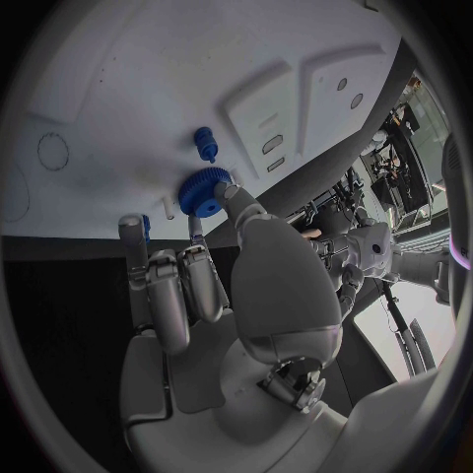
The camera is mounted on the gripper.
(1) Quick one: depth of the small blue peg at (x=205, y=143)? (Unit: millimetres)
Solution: About 79 millimetres from the camera.
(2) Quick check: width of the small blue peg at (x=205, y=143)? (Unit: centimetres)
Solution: Maybe 1.2 centimetres.
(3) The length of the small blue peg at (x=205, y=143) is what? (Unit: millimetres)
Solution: close to 24 millimetres
